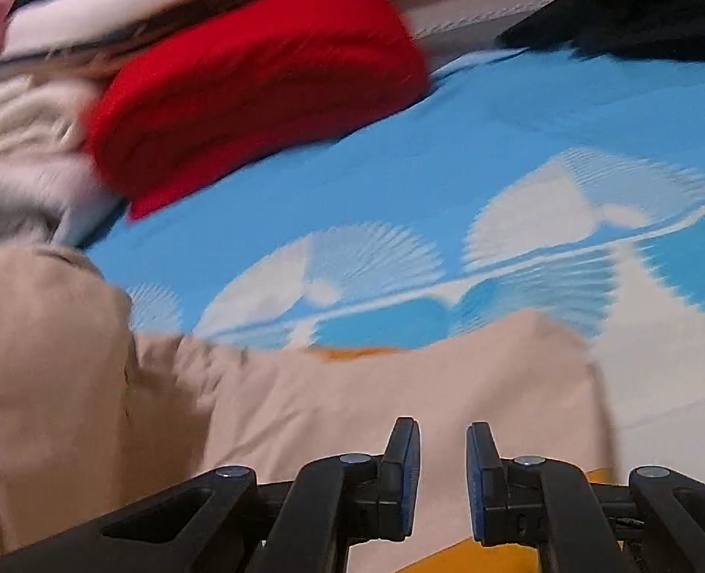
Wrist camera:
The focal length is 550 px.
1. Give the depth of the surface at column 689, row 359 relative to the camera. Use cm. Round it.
Approximately 33 cm
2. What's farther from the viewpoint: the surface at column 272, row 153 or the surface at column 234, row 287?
The surface at column 272, row 153
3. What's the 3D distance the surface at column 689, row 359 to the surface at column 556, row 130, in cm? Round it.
Approximately 39 cm
